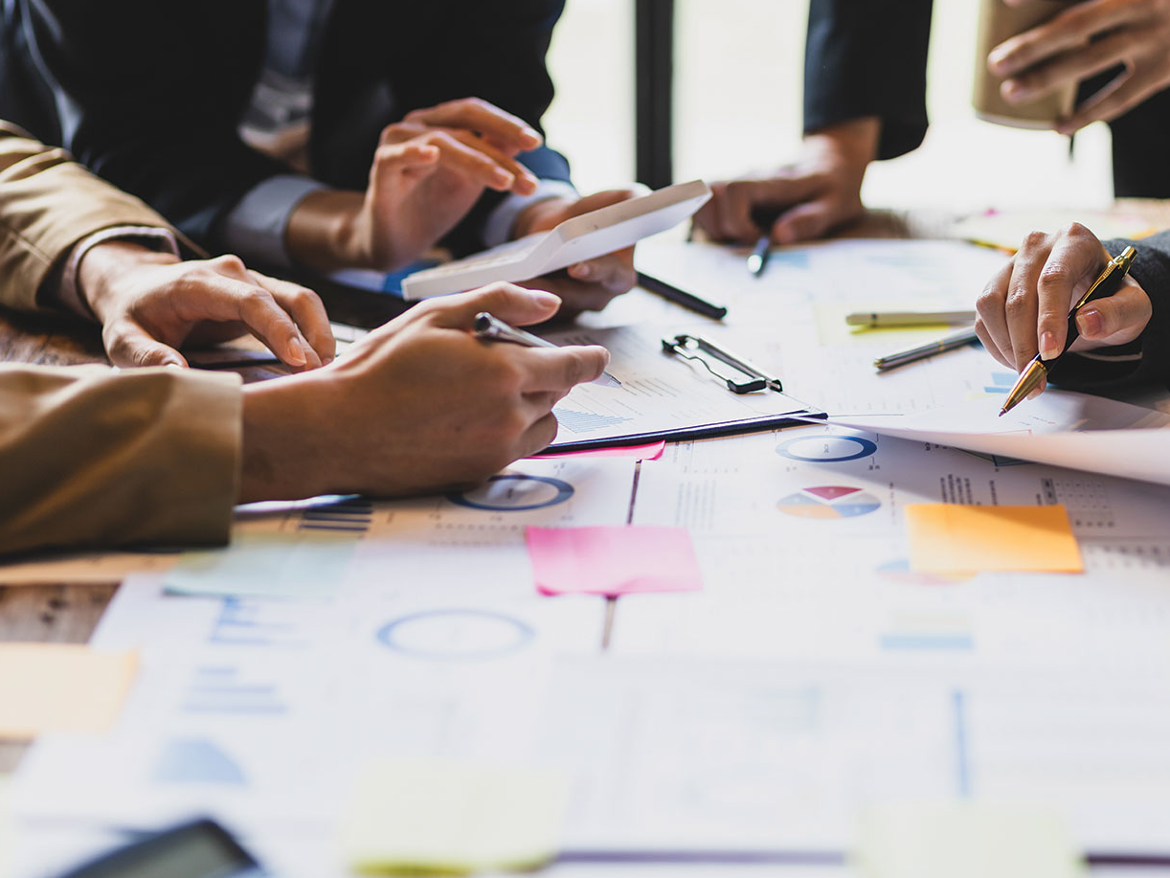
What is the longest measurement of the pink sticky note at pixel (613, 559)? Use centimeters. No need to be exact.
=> 8 centimeters.
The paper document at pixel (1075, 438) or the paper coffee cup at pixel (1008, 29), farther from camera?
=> The paper coffee cup.
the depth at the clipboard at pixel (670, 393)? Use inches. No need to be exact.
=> 42 inches.
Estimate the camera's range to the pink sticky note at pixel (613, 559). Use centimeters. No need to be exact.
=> 88 centimeters.
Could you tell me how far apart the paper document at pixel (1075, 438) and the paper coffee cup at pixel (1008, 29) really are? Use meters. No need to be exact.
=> 0.46 meters.
